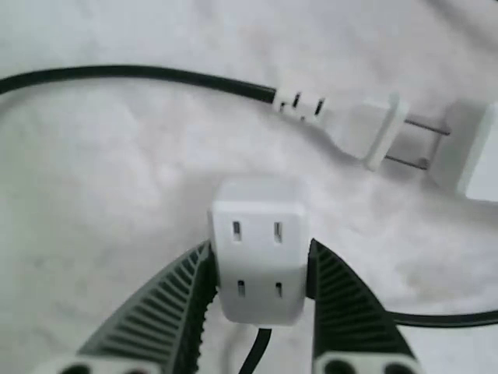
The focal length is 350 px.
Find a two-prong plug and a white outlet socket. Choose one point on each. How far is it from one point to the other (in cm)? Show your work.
Two-prong plug: pixel (366, 128), depth ≈ 11.0 cm
White outlet socket: pixel (259, 234), depth ≈ 10.4 cm
Difference in the image plane ≈ 4.7 cm
Depth difference = 11.0 − 10.4 = 0.6 cm
Distance = √(difference in the image plane² + depth difference²) = √(4.7² + 0.6²) = 4.7 cm
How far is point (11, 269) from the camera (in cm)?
15.1
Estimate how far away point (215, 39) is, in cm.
11.4
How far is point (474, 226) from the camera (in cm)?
12.8
